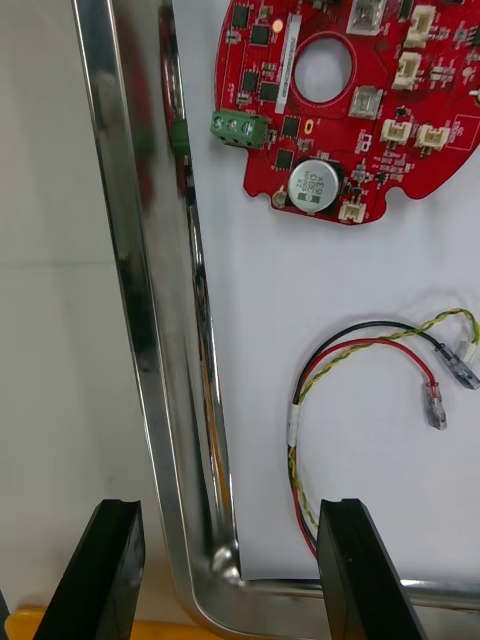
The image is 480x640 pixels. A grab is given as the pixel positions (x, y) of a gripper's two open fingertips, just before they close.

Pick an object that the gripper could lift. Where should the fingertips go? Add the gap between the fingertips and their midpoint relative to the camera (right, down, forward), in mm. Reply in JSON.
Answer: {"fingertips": [[237, 179], [250, 75]], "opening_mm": 33, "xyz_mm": [4, -66, 137]}

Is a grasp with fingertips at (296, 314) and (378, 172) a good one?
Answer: No

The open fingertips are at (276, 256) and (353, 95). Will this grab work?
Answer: Yes

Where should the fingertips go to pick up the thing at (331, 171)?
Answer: [[306, 128], [329, 241]]

